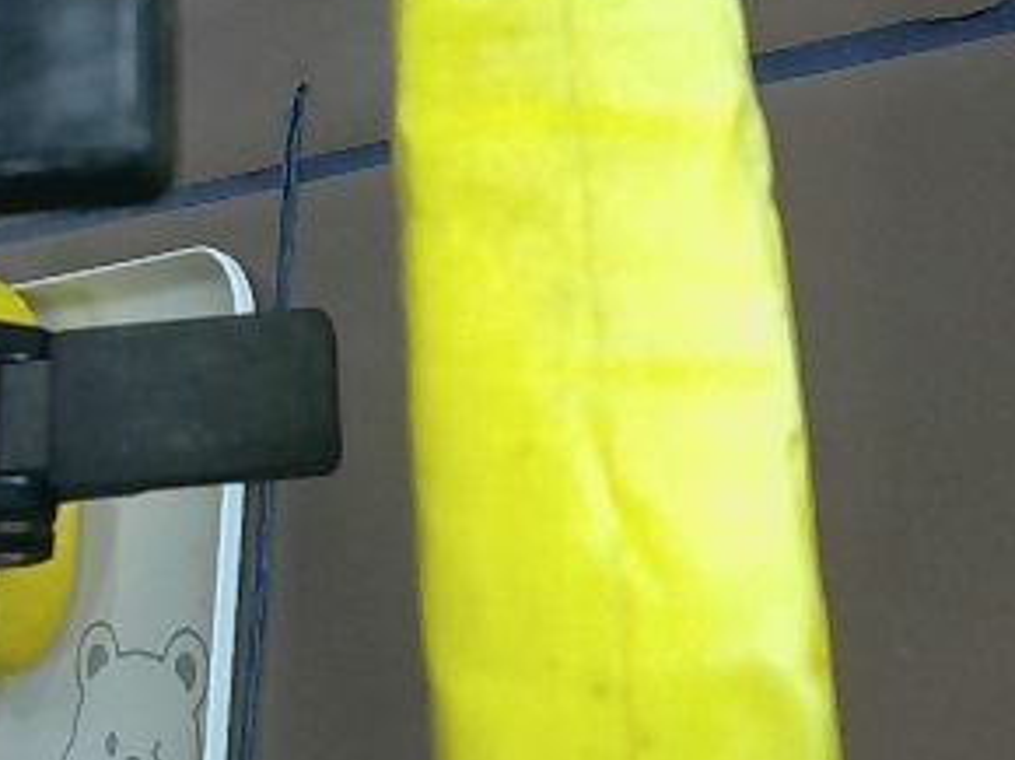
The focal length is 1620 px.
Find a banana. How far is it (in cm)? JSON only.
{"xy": [610, 453], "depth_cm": 11.4}
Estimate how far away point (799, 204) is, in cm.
47.4
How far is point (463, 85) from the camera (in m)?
0.120
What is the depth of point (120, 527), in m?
0.704
